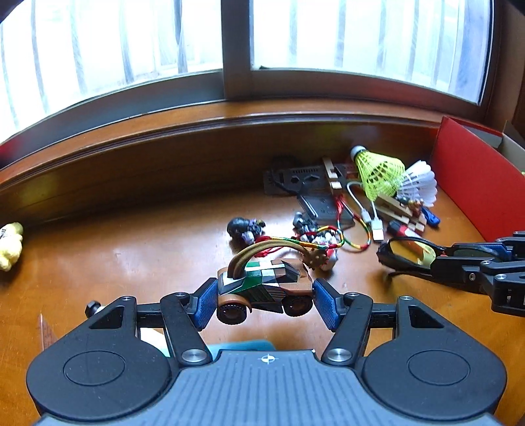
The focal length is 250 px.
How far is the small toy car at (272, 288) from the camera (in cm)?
14.4
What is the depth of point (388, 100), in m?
0.401
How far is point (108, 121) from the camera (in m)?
0.336
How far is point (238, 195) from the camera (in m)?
0.319
